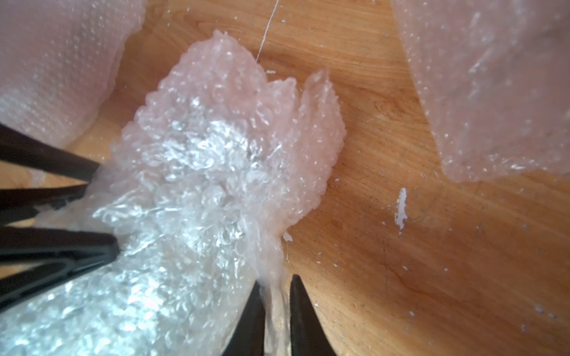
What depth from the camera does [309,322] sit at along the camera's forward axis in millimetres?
67

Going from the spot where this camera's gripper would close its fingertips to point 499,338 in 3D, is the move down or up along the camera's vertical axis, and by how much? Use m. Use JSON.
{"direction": "down", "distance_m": 0.045}

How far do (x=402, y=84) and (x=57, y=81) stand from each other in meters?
0.384

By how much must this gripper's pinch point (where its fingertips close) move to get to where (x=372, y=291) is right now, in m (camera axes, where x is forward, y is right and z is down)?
(0.049, 0.067, 0.029)

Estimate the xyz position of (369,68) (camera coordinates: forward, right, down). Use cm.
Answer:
(17.3, 7.9, -8.5)

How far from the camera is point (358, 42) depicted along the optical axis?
0.179 m

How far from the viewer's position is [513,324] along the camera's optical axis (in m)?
0.124

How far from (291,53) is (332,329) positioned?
221mm

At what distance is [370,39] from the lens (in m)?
0.178

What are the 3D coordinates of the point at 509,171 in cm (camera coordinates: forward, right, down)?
(13.8, 16.0, -0.2)

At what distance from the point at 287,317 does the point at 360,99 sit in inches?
6.27

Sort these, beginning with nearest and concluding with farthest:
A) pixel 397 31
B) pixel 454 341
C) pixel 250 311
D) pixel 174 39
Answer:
pixel 250 311 < pixel 454 341 < pixel 397 31 < pixel 174 39

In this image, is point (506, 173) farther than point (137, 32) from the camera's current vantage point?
No

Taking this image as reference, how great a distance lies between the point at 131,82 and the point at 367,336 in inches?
12.82

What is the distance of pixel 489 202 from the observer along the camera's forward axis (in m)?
0.137

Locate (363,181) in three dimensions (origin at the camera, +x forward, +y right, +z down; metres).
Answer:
(0.158, 0.067, 0.006)

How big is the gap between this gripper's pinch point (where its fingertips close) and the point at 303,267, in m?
0.067

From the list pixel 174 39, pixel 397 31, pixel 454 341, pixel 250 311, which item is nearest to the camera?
pixel 250 311

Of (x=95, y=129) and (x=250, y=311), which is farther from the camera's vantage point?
(x=95, y=129)

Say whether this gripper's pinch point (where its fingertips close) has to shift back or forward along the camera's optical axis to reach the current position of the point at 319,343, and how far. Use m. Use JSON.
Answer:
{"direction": "back", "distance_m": 0.035}

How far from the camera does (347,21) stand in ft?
0.610

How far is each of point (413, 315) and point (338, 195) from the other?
0.090 m

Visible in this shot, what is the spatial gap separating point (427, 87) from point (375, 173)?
7.6cm

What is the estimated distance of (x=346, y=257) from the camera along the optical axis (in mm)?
152

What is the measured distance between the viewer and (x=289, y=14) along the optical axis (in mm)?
202

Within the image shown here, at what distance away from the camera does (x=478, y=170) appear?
14.2cm

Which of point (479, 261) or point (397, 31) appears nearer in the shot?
point (479, 261)
